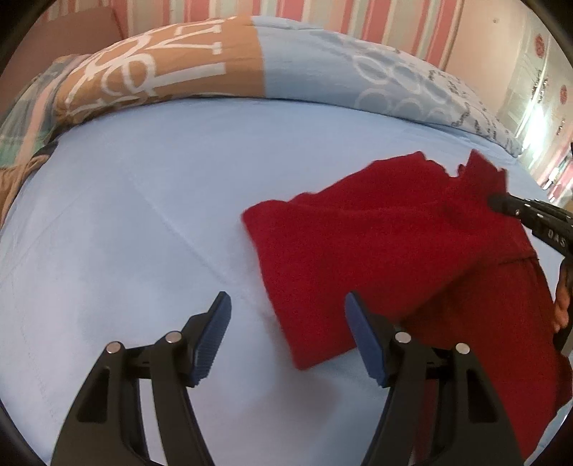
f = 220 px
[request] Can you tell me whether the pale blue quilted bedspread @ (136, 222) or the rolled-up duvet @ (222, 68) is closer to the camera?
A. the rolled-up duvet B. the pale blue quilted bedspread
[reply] B.
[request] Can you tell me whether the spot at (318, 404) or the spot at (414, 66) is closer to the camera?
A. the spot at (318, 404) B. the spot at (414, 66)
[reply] A.
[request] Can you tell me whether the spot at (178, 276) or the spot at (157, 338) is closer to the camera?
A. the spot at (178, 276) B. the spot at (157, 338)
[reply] B.
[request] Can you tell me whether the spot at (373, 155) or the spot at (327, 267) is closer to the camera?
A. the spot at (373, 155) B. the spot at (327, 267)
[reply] B.
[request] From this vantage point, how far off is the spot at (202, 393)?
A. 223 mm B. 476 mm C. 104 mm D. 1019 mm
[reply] C.
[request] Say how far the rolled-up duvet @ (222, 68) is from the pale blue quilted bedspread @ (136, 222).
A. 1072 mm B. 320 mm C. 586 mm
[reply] B.
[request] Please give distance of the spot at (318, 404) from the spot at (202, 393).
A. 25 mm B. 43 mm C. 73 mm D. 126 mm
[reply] C.
